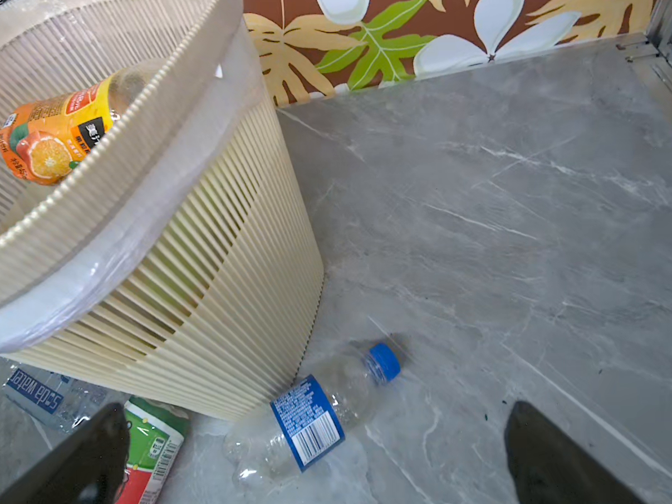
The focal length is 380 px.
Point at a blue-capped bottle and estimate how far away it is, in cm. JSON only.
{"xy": [285, 435], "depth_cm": 28.7}
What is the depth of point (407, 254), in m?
0.416
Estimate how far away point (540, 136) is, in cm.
45.9
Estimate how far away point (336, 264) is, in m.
0.434
